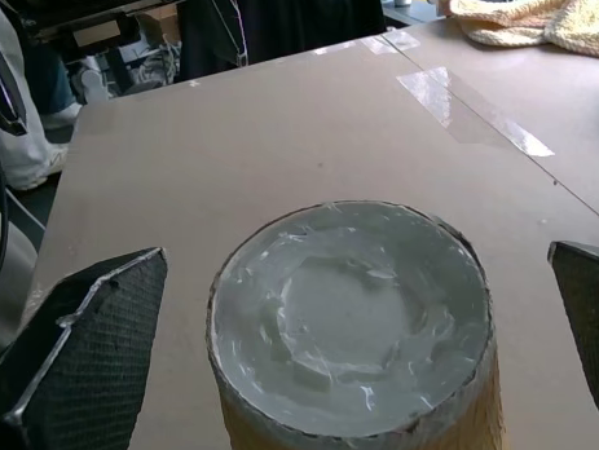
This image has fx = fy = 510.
> What depth does the camera see the point at column 452, row 344 at? Give it in centimeters.
around 9.6 centimetres
> Check: the point at column 57, row 305 nearer than 4 centimetres to camera?
no
> Pick the farther one: the point at column 379, row 150 or the point at column 468, row 10.
the point at column 468, row 10
> Tell me the distance from the viewpoint to the point at column 330, row 352. Give it in centimeters.
around 10.0 centimetres
